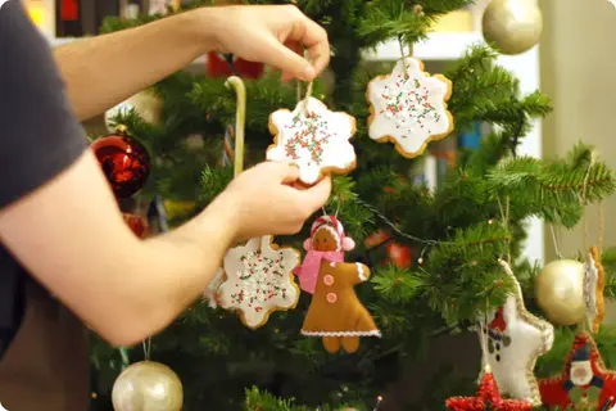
How far is the white iced cookie near [410, 108] from where the picture was taken in cm? Leave out the unit. -> 114.5
What's the distance to the fabric star ornament near [515, 344] from the camera position in cm? Leave out the unit. -> 114.7
Between the red bauble near [122, 162] and the point at [12, 281], what's closest to the camera? -> point at [12, 281]
In this picture, how far from the camera is the point at [8, 310] in cm? Leave out the unit. -> 97.9
The point at [170, 339] — depth in cm? Leave out the unit. -> 129.2
